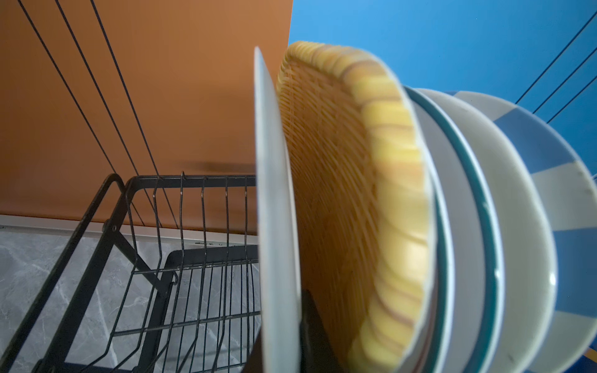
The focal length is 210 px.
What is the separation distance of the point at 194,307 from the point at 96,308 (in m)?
0.154

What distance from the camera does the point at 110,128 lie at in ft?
1.027

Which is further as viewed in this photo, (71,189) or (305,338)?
(71,189)

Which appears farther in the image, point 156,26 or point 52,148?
point 52,148

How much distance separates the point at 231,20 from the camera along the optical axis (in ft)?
0.743

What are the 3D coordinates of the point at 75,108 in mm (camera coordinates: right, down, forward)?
(-301, -94, 292)

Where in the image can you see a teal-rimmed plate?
(468,226)

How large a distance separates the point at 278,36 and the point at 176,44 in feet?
0.386

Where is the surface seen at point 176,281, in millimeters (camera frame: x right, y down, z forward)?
(-209, 172, 383)

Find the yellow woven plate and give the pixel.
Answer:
(342, 193)

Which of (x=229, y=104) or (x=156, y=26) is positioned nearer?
(x=156, y=26)

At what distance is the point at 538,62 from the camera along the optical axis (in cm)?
25.6

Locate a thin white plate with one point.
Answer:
(277, 193)

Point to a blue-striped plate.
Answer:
[532,145]

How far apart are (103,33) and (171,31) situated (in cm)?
7.7

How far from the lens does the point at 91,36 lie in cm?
23.5

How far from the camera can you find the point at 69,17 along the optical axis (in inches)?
8.81

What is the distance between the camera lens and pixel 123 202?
0.685 ft

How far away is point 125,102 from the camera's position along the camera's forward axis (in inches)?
11.26

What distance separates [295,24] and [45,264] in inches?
21.93

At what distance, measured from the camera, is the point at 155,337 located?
11.74 inches
